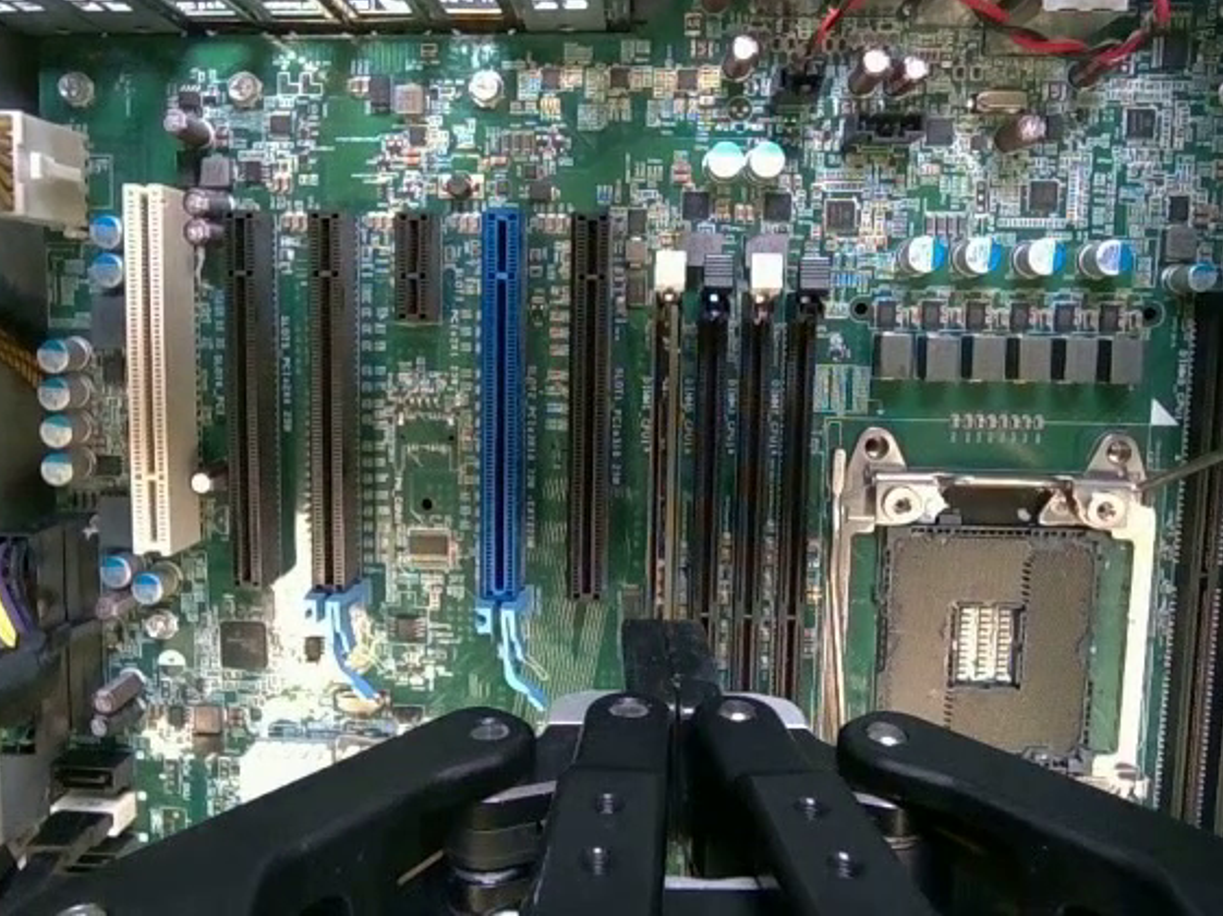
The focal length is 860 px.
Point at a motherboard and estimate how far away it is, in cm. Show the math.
Position in the image: (511, 347)
Opposite edges: (92, 405), (1194, 366)
Span in pixels = √((1194 - 92)² + (405 - 366)²) = 1103 px
Physical span ≈ 26.2 cm
Depth = focal length · physical span / span in pixels = 860 · 26.2 / 1103 = 20.4 cm
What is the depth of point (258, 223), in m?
0.196
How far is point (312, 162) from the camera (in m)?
0.203
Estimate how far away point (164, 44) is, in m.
0.201
